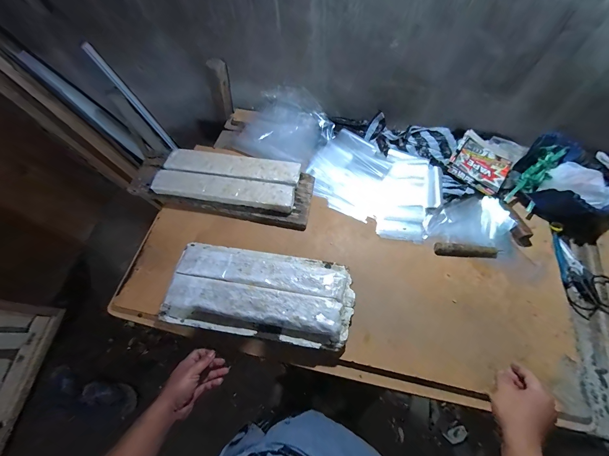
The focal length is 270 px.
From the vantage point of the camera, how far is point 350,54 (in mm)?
686

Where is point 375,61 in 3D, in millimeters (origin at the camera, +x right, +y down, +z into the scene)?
(185, -434, 696)

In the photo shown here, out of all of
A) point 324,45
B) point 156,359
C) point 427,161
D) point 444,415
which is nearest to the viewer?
point 324,45

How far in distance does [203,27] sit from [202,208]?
1.800ft

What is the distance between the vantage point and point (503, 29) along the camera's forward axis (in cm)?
56.1

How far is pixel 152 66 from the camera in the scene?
91.8cm

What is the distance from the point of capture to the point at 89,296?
1.379 m

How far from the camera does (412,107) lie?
2.567ft

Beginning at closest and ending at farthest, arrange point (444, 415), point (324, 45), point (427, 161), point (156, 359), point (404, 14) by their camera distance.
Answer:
point (404, 14) < point (324, 45) < point (427, 161) < point (444, 415) < point (156, 359)

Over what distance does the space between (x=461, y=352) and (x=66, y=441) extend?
5.194ft

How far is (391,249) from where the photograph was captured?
2.211ft

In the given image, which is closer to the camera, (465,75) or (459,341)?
(459,341)

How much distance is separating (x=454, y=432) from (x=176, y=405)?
1.212m

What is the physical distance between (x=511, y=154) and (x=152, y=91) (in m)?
1.247

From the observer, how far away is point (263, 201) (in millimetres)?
673

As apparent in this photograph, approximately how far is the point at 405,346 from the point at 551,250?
442 millimetres

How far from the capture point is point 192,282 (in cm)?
56.7

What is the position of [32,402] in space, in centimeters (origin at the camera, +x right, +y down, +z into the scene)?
(-123.4, 79.3, 121.2)

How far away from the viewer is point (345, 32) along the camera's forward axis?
2.073ft

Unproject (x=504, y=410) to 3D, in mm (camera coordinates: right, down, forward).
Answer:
(299, 273, 400)

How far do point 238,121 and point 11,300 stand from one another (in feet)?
3.925

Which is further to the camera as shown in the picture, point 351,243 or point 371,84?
point 371,84

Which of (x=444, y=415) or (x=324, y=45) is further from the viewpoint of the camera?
(x=444, y=415)
